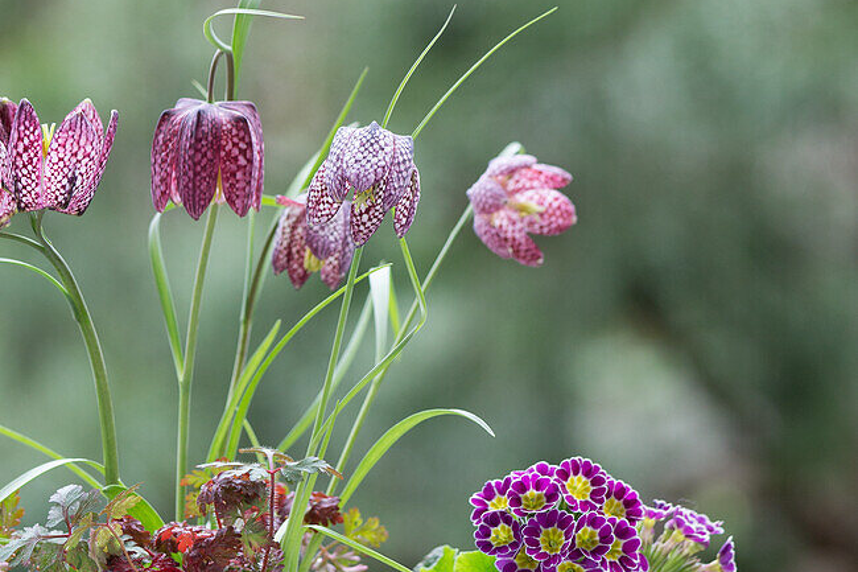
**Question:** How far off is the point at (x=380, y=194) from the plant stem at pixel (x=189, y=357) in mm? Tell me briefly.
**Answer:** It comes to 102 millimetres.

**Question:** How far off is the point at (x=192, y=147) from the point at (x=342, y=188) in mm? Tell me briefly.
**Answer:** It comes to 55 millimetres.

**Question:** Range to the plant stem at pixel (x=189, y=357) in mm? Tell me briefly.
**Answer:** Depth: 808 millimetres.

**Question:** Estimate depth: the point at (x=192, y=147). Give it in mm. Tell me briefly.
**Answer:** That's 757 millimetres.

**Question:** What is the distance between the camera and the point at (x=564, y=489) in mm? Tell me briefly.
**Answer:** 783 millimetres, roughly.

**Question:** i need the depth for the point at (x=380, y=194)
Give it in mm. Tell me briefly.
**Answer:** The point at (x=380, y=194) sits about 761 millimetres away.

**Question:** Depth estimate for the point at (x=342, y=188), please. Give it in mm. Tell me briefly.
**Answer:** Looks like 759 millimetres.

